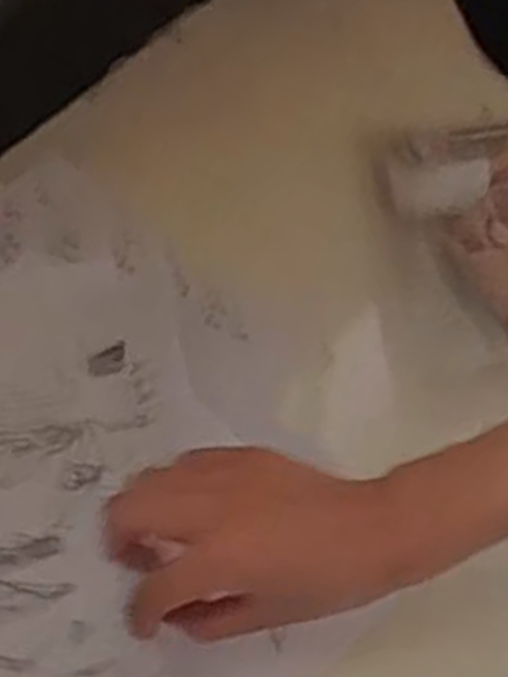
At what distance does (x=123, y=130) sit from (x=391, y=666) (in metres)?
0.38

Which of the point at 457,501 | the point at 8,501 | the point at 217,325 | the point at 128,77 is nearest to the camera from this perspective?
the point at 457,501

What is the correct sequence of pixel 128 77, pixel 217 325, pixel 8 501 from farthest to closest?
pixel 128 77 → pixel 217 325 → pixel 8 501

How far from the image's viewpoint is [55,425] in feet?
1.91

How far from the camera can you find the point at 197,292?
2.061 feet

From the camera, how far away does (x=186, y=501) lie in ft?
1.45

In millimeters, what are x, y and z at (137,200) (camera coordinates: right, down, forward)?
(-71, -85, 658)

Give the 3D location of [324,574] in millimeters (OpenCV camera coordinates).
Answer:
(30, 100, 434)

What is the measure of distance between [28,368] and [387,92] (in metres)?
0.33

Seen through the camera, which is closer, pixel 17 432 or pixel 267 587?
pixel 267 587

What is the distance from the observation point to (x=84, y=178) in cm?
66.0

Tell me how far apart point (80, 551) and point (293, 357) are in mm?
166

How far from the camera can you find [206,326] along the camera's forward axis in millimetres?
619

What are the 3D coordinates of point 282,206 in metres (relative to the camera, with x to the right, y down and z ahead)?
(0.018, -0.082, 0.654)

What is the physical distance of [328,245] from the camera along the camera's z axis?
2.088ft

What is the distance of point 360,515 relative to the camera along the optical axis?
43.1cm

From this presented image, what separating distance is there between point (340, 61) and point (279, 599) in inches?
17.13

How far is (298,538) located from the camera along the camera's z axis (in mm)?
430

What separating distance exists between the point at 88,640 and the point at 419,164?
34.7cm

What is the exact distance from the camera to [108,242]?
25.24 inches

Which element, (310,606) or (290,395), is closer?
(310,606)

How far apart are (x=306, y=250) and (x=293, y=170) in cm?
6.1
